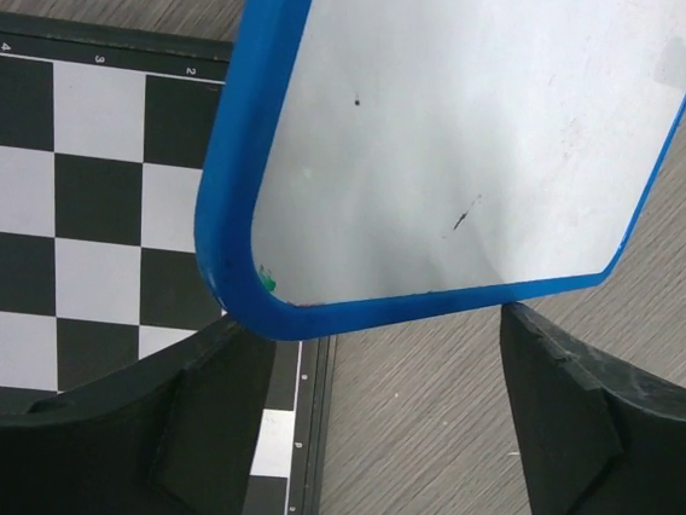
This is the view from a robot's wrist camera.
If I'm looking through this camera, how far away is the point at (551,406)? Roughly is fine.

About 10 centimeters.

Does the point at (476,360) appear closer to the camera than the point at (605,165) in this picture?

No.

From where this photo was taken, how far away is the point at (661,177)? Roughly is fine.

About 23 centimeters.

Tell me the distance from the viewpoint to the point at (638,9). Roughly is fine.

About 13 centimeters.

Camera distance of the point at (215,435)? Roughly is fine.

About 10 centimeters.

